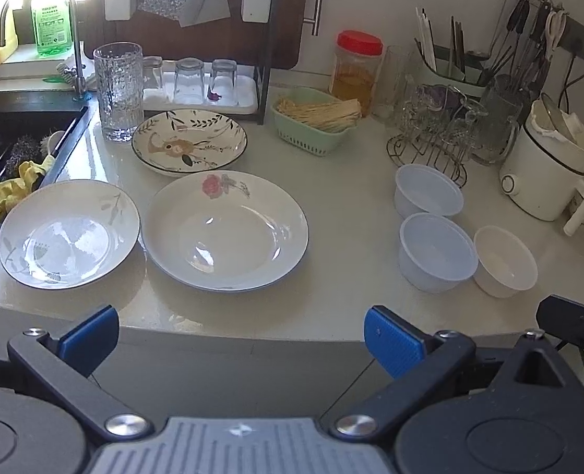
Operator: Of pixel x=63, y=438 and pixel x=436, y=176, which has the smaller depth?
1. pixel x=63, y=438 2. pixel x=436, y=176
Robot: 1.
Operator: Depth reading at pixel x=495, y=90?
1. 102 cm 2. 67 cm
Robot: 2.
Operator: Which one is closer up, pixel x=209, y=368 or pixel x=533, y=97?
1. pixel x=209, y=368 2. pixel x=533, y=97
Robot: 1.
